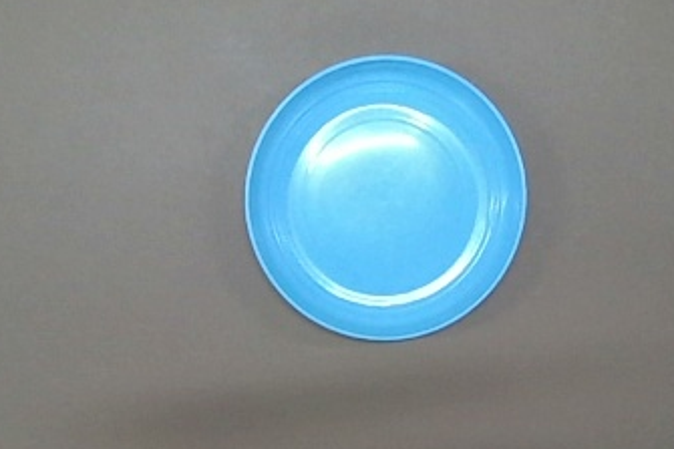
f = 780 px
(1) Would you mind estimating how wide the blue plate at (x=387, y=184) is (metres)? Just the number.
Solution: 0.197
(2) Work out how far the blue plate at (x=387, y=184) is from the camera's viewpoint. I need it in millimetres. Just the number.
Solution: 563
